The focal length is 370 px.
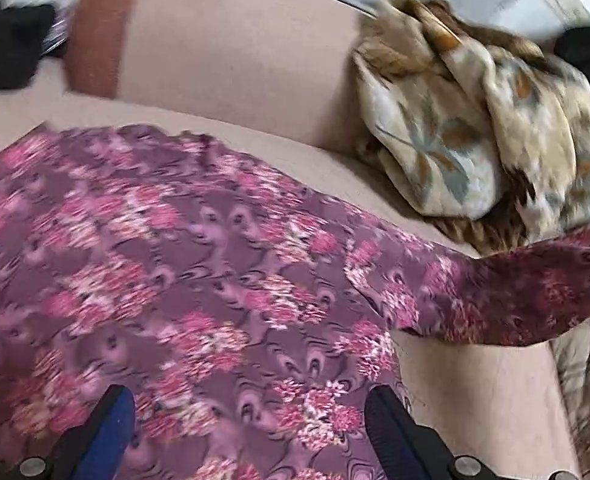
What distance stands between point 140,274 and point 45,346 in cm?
9.6

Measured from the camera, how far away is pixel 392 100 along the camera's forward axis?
0.496 m

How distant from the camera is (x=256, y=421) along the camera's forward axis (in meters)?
0.243

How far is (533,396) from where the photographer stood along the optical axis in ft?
1.314

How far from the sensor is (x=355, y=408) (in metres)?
0.279

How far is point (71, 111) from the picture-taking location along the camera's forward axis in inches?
15.67

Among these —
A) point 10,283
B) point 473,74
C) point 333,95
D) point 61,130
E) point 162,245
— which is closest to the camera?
point 10,283

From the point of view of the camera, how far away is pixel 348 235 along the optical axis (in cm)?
38.6

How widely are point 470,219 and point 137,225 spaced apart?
1.501 feet

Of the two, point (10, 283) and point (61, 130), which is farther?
point (61, 130)

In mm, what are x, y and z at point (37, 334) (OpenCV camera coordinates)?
(-175, 61, 206)

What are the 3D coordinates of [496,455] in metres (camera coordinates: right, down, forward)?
(0.228, 0.220, 0.314)

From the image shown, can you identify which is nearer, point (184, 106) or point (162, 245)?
point (162, 245)

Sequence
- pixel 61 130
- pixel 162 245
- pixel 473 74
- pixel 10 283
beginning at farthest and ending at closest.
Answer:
pixel 473 74, pixel 61 130, pixel 162 245, pixel 10 283

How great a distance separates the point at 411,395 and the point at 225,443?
0.629ft

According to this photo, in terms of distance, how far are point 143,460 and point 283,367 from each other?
13.1 cm

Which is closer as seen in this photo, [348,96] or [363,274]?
[363,274]

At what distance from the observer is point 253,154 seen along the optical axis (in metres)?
0.488

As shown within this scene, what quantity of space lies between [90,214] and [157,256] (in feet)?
0.234

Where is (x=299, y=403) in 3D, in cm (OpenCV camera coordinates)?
(0.5, 12.4, 26.8)

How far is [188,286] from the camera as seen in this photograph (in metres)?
0.290

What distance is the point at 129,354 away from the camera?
0.232m
